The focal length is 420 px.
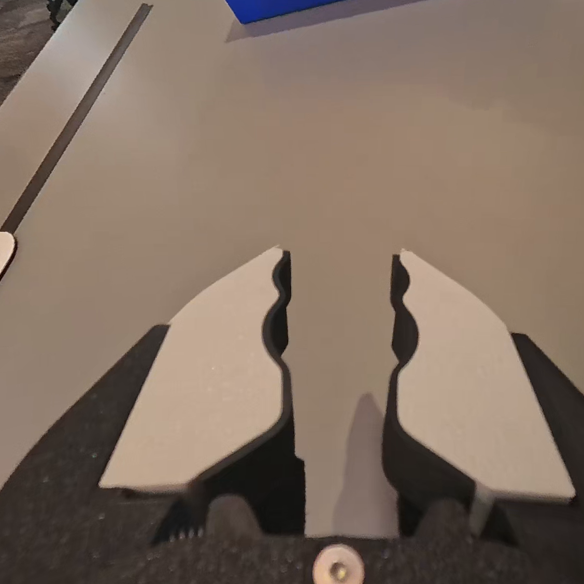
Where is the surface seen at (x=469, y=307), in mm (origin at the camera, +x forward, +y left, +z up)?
(96, -43, -4)

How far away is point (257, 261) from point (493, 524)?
82 millimetres

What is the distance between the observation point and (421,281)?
4.18 inches

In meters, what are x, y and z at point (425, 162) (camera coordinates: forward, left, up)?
(0.261, -0.089, 0.085)

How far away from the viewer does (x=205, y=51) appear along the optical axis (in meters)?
0.441

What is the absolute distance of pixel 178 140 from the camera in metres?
0.386

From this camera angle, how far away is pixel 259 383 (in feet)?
0.265

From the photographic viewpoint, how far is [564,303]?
0.616ft

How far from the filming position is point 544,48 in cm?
26.1

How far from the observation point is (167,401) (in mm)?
79

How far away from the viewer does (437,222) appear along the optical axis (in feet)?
0.782

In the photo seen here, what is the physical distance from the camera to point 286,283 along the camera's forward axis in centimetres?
12.4

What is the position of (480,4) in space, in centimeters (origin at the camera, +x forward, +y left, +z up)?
(30.7, -14.9, 22.6)
